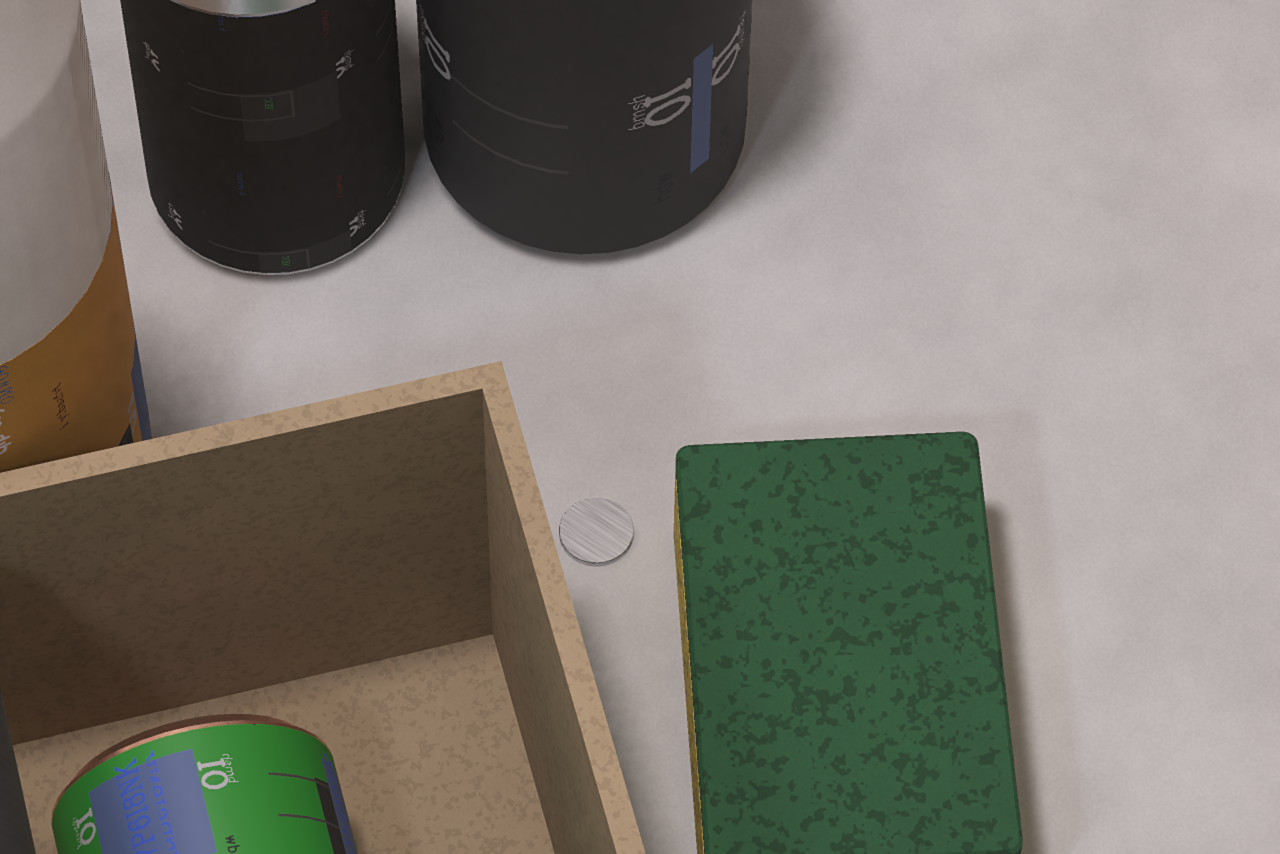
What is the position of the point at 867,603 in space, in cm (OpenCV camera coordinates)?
(5.3, 4.1, 110.2)

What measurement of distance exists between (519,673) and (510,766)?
3.4 centimetres

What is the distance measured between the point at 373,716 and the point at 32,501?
132 millimetres

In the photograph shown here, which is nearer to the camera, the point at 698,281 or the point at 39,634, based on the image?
the point at 39,634

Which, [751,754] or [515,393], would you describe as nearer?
[751,754]

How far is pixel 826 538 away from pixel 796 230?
0.119m

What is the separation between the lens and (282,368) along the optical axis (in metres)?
1.180

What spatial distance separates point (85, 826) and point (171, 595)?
0.197 feet

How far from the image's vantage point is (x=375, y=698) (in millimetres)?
1130

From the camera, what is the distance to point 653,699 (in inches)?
44.66

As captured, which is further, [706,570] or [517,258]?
[517,258]

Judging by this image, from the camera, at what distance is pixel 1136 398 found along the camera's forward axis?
1178 millimetres

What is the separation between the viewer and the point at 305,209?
116.5 cm

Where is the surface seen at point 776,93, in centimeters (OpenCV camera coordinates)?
(3.5, -8.7, 122.3)

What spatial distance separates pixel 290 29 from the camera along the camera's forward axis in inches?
43.26

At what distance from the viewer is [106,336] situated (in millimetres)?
1033

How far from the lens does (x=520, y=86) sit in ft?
3.708
